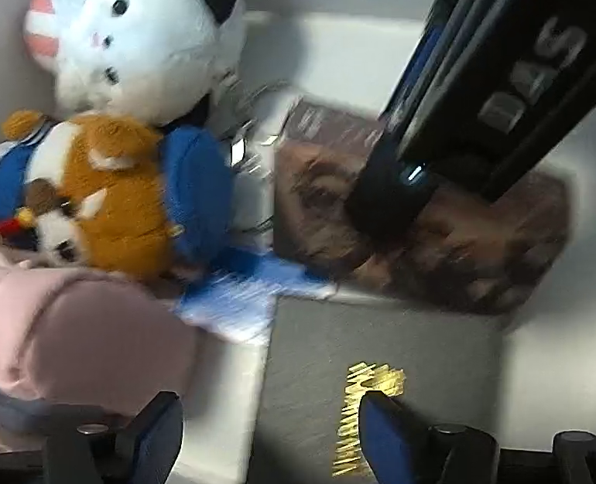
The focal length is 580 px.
- Estimate how far from the lens the spot at pixel 336,431 is.
- Somewhere near 16.7 centimeters.
- camera to the spot at pixel 114,332 distance pls
- Approximately 16.6 centimeters.
- What's the distance from my viewpoint to the spot at pixel 286,204?
- It's roughly 17.1 centimeters from the lens.
- Please tell me the depth of the spot at pixel 347,9 as seen from the camera.
- 24.5 centimeters from the camera.
- Find the depth of the spot at pixel 176,376.
- 19.7 centimeters.
- What is the distance between the spot at pixel 347,9 and the spot at pixel 336,431, measured point to point?
- Around 18.0 centimeters, point to point.
